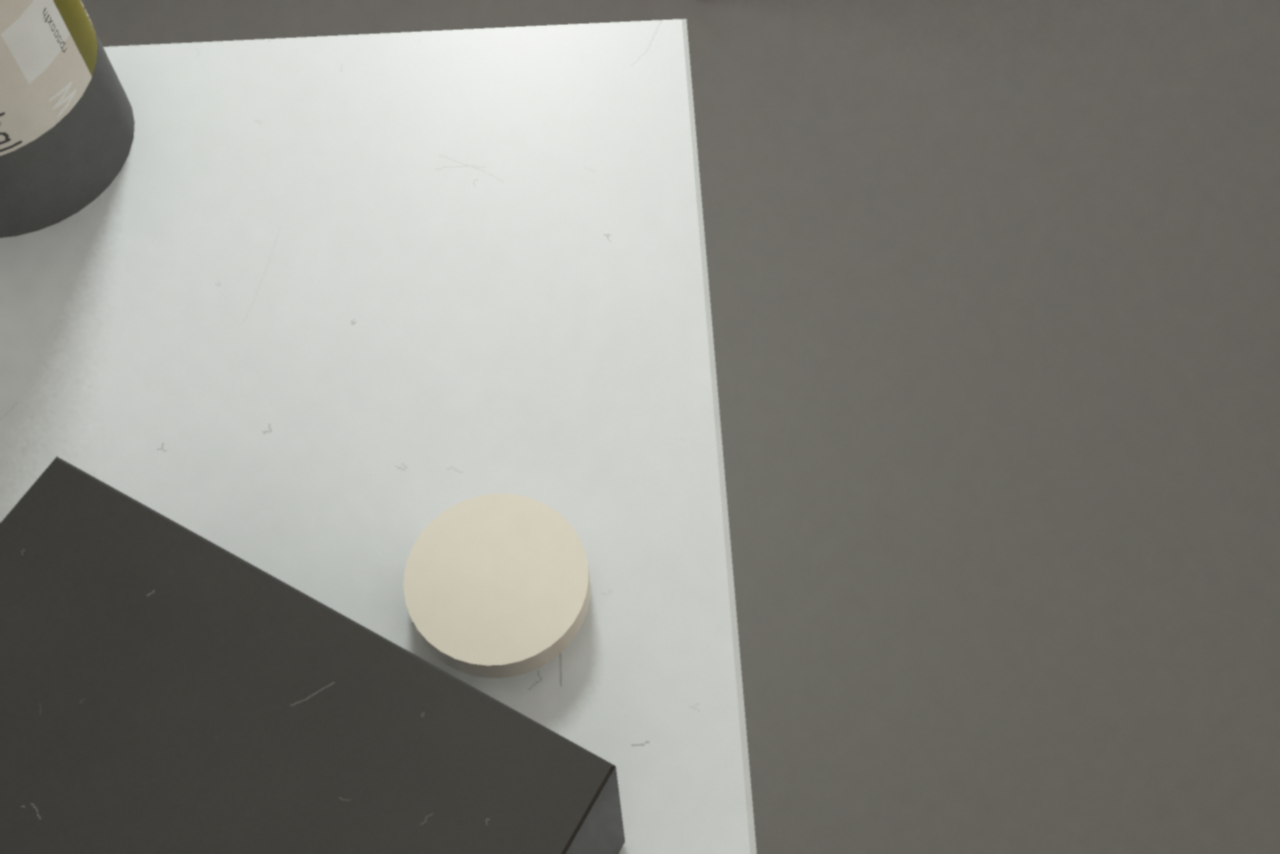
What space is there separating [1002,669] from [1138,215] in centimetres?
54.9

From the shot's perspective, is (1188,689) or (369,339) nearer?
(369,339)

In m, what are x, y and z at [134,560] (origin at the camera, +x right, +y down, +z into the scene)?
(-0.128, 0.034, 0.360)

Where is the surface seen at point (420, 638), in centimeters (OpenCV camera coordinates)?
(-6.7, 6.5, 43.3)

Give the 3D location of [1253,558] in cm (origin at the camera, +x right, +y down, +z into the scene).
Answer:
(57.6, 12.3, 133.4)

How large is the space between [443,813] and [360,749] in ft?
0.08

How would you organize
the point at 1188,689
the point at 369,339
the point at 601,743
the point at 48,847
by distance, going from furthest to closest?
the point at 1188,689
the point at 369,339
the point at 601,743
the point at 48,847

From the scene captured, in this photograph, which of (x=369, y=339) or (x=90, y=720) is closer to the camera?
(x=90, y=720)

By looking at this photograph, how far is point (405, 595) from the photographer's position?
0.43 m

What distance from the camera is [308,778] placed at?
1.089 feet

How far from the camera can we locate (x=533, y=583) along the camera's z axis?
0.43 metres

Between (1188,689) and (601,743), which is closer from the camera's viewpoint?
(601,743)

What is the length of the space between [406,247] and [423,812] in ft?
0.77

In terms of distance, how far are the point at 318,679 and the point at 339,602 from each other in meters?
0.10

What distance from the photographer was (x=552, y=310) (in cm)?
49.0

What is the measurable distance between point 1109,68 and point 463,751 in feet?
4.92

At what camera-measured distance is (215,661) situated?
346 millimetres

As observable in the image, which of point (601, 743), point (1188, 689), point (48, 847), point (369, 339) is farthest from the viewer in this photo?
point (1188, 689)

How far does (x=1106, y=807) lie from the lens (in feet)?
4.02

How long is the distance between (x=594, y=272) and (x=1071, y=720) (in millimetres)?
919

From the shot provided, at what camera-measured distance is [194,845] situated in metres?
0.33

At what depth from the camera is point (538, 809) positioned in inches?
12.89

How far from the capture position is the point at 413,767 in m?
0.33
